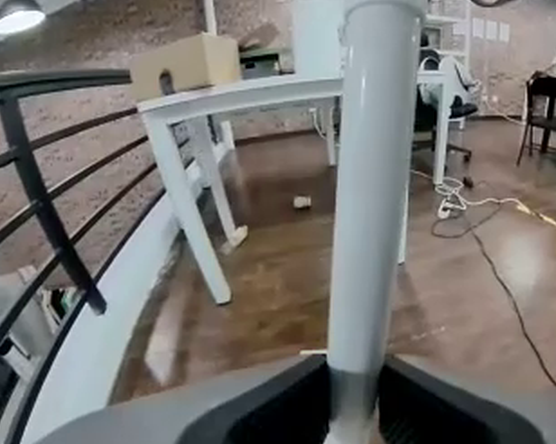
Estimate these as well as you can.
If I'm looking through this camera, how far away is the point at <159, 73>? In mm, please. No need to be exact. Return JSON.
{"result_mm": 692}

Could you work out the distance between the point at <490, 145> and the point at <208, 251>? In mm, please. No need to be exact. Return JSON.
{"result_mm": 3055}

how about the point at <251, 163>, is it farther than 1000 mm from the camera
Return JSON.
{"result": true}

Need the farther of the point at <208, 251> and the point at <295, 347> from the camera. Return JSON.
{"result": "point at <208, 251>"}

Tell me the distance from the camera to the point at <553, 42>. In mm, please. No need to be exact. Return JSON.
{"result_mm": 2954}

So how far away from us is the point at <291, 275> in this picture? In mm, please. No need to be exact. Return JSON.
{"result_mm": 1172}

